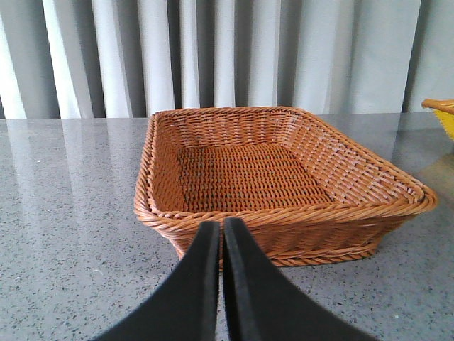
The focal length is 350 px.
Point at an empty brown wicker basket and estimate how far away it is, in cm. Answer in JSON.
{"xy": [284, 213], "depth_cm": 24.5}
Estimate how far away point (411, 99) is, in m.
0.779
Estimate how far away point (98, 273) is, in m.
0.286
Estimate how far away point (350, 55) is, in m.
0.746
